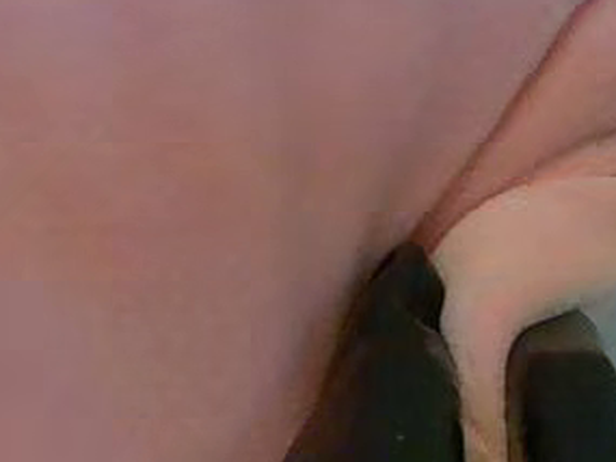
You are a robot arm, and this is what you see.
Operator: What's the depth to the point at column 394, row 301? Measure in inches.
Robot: About 3.2 inches.
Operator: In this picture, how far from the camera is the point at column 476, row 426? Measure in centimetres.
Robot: Looks like 7.3 centimetres.
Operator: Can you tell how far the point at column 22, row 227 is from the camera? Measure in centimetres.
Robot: Roughly 7.8 centimetres from the viewpoint.
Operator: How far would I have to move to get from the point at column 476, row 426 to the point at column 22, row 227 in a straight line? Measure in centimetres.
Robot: Close to 4.2 centimetres.
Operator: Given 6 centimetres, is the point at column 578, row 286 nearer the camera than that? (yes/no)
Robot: no
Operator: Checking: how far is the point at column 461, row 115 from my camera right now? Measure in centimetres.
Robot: Roughly 9.3 centimetres from the viewpoint.
